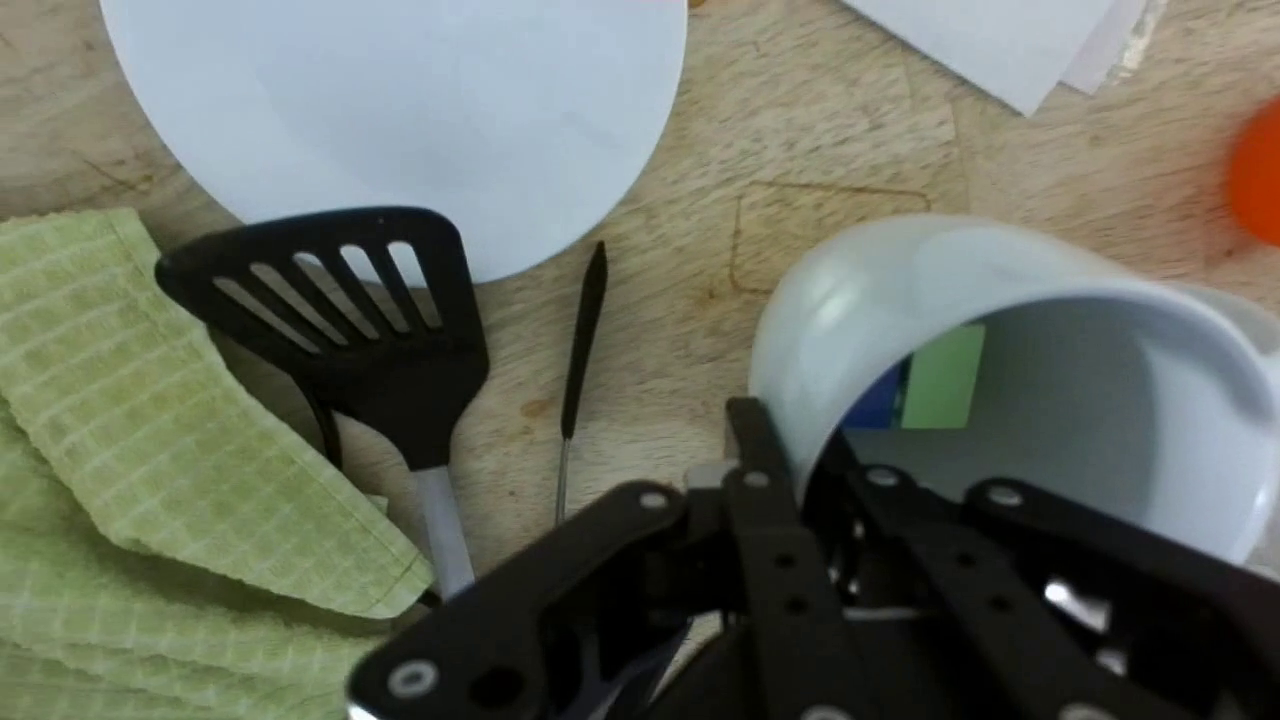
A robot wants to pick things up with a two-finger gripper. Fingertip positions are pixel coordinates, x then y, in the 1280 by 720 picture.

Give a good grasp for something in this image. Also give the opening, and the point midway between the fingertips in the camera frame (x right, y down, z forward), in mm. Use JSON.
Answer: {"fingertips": [[543, 333], [622, 346]], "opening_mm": 30, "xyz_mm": [-23, -9, 274]}

